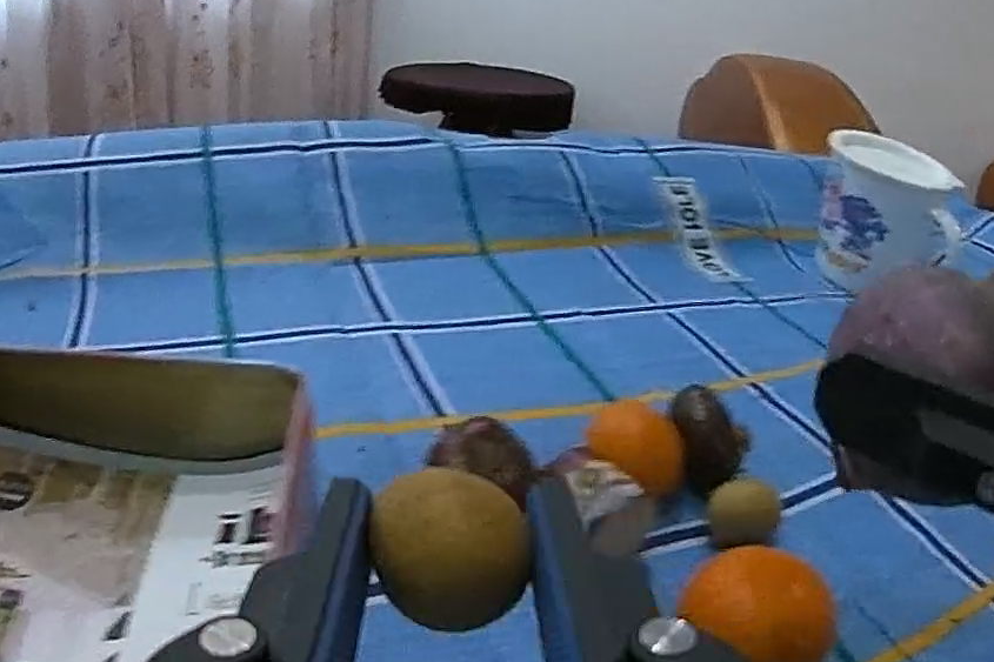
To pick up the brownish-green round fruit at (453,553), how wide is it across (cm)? 2.4
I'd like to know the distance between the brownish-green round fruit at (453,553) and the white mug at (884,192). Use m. 0.429
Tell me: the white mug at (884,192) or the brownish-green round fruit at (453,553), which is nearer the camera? brownish-green round fruit
